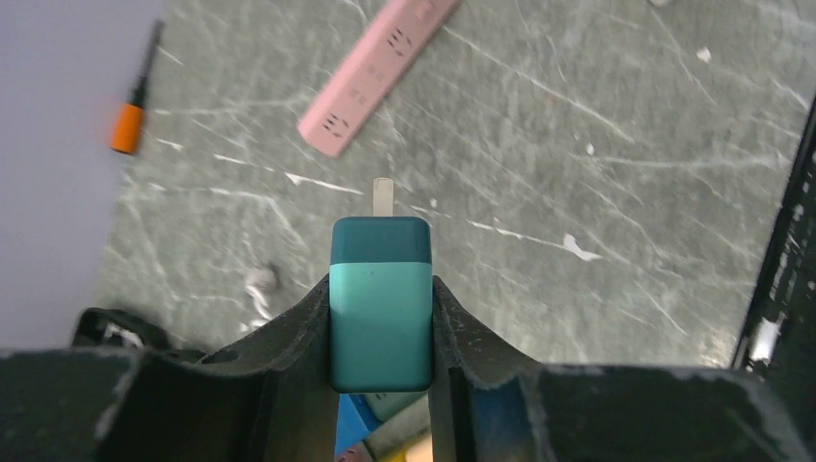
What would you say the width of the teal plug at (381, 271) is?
1.0 in
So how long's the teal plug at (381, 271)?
1.8 in
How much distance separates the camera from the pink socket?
15.0 in
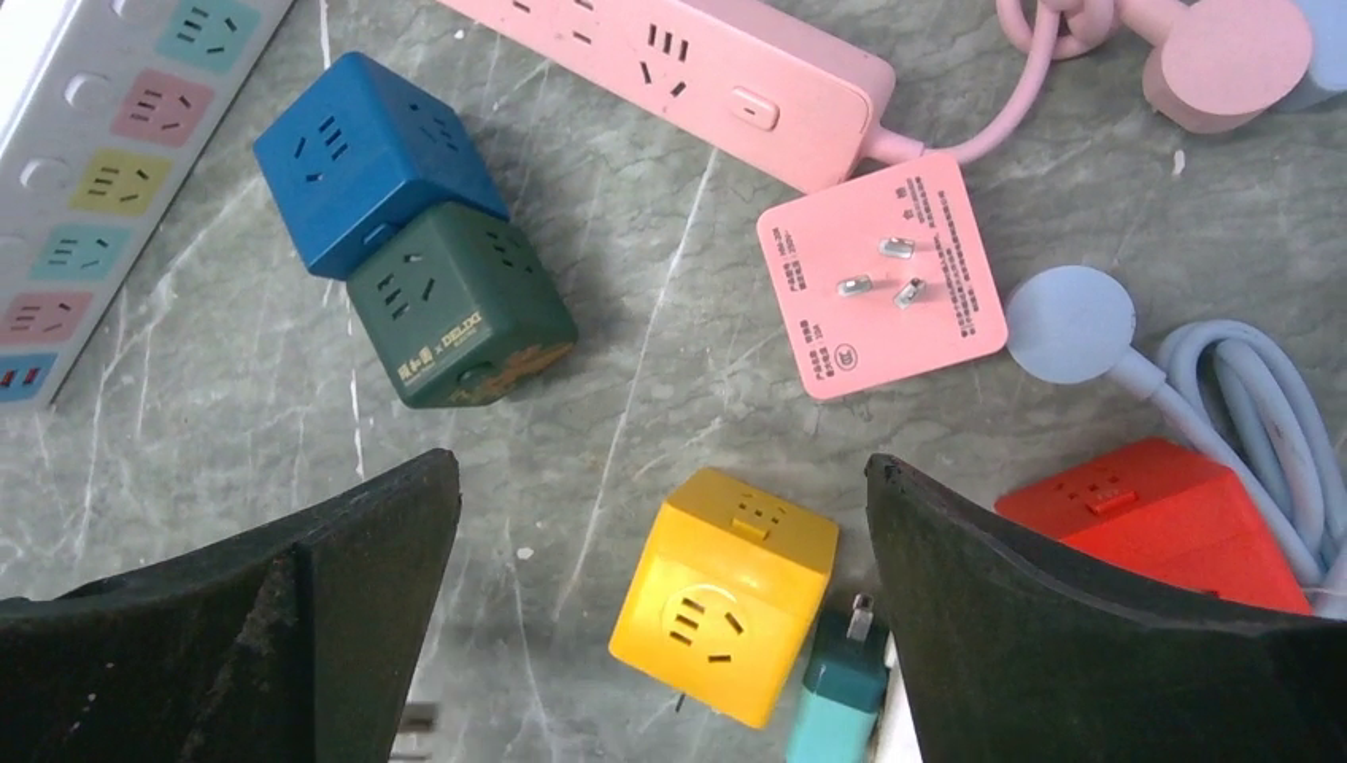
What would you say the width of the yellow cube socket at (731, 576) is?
2.3 in
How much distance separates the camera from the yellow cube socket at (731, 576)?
8.7 in
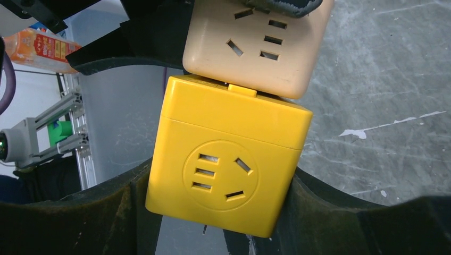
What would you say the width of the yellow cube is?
2.3 in
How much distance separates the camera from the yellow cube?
3.6 in
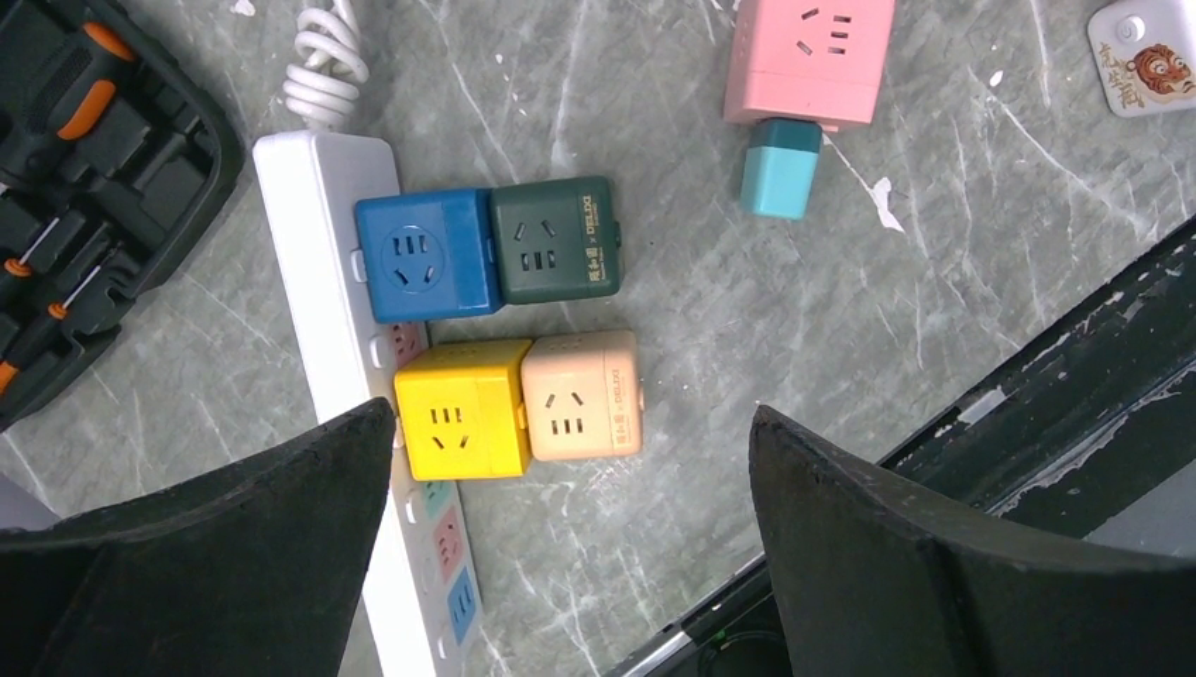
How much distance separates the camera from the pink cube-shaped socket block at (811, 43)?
10.4 in
